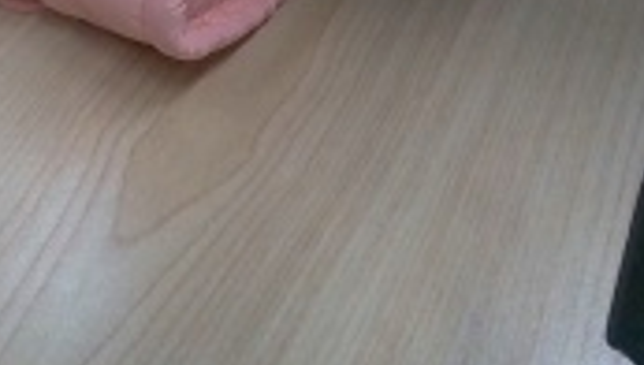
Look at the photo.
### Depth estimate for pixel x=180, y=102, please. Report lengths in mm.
About 175mm.

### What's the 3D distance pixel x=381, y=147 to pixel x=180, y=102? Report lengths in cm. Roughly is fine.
About 4cm.

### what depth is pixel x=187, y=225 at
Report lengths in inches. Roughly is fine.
About 6in.

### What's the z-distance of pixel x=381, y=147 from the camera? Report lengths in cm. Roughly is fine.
About 17cm.

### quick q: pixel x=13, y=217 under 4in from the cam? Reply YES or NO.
NO.

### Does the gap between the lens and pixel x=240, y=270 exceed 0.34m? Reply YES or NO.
NO.

